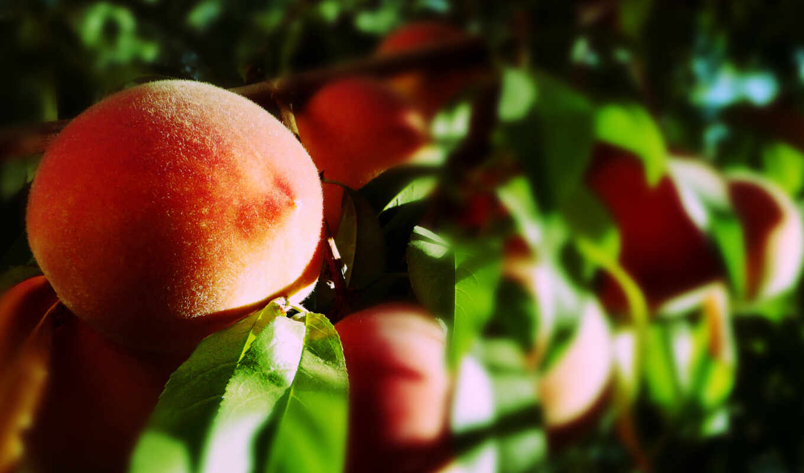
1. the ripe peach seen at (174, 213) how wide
approximately 69 mm
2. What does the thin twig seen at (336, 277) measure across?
approximately 3 mm
